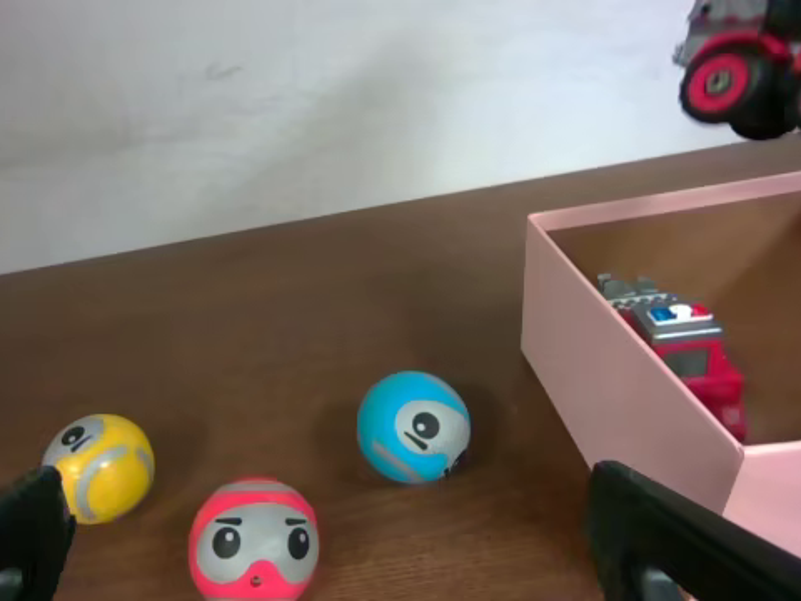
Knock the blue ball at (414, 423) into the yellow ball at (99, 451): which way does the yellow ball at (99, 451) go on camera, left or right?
Left
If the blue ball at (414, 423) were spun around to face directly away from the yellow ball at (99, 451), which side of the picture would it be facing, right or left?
Right
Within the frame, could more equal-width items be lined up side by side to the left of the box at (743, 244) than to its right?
Yes
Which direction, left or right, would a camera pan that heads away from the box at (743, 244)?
Left
